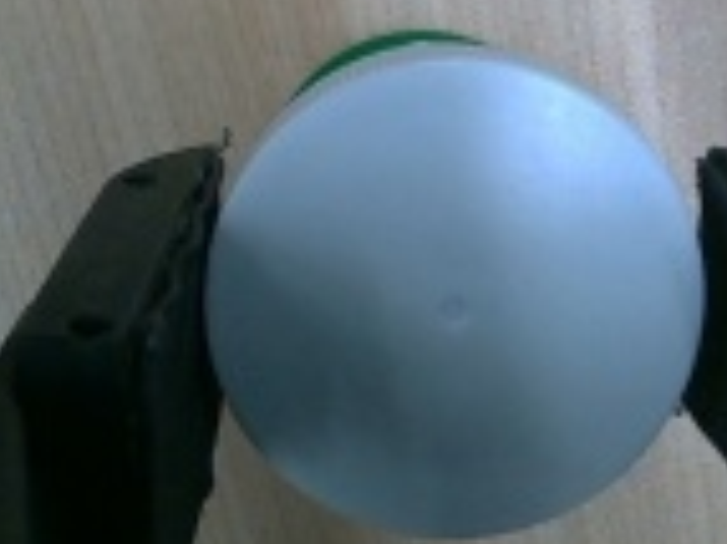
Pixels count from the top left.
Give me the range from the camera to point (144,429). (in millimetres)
73 millimetres

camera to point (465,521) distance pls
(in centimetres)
9 centimetres

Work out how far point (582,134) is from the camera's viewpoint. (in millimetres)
81 millimetres

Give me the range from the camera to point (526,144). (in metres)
0.08 metres

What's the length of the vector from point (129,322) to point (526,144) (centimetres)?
3 centimetres

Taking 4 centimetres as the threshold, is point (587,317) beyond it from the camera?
yep

